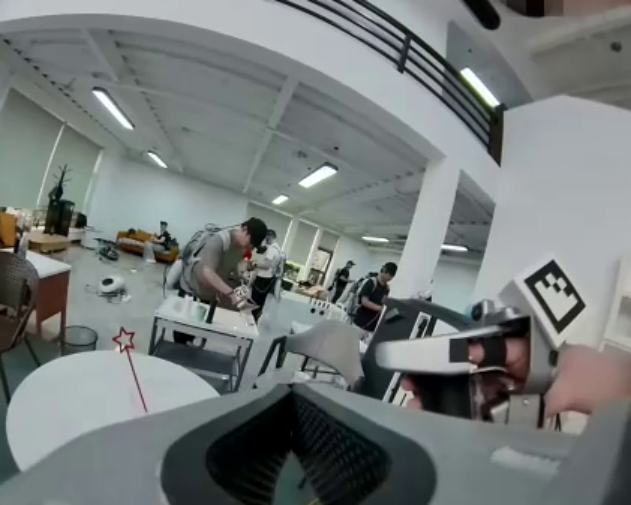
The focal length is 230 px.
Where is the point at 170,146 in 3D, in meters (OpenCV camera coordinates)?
(-3.120, -2.403, 4.153)

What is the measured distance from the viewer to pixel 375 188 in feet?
12.101

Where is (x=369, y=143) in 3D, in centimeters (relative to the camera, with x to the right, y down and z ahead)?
(66.5, -133.4, 261.2)

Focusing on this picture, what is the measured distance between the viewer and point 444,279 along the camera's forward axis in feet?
15.982

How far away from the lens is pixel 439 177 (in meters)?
1.930

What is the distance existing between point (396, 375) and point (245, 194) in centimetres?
527.0

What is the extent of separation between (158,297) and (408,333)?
370.1 centimetres

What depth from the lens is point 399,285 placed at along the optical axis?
6.360 ft

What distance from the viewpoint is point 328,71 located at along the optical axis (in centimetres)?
143.8

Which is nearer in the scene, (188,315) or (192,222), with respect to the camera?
(188,315)

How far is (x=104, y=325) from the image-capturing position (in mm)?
1773

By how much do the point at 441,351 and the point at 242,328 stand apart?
5.041 ft

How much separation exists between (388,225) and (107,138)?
700.3 cm

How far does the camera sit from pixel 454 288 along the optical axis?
14.986 feet

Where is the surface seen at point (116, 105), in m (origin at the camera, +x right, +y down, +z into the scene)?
(-2.669, -2.112, 2.140)

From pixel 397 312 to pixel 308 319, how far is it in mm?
3219

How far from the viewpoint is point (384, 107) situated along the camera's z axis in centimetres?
162.0

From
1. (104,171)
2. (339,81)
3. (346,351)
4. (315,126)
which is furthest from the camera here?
(104,171)

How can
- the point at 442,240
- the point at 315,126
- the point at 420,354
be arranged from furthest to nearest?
the point at 315,126
the point at 442,240
the point at 420,354

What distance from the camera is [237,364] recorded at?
1.573m

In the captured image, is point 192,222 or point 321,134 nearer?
point 321,134

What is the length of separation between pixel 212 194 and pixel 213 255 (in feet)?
13.768

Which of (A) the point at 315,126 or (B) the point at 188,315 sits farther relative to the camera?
(A) the point at 315,126
